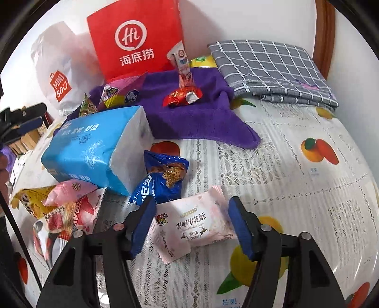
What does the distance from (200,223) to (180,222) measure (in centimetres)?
1.6

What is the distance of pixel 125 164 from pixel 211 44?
15.15 inches

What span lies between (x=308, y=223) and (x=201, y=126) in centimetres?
16.3

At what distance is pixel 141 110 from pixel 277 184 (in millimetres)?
169

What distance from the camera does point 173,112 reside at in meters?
0.169

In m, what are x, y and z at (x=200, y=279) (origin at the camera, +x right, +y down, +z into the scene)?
(0.006, 0.093, 0.086)

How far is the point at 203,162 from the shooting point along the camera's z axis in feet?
0.531

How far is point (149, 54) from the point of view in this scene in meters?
0.269

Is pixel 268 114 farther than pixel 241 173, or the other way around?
pixel 268 114

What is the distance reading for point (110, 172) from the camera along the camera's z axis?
11.0 centimetres

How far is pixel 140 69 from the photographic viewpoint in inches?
11.86

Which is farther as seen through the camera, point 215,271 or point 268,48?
point 268,48

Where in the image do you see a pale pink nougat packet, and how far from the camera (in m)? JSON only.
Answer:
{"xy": [197, 225], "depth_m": 0.108}

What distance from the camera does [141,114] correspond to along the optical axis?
0.152m

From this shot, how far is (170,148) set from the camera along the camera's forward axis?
0.180 m

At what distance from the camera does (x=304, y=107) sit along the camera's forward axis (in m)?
0.231

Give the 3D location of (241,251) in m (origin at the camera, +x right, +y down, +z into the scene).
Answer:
(0.041, 0.074, 0.099)

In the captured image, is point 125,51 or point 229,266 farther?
point 125,51
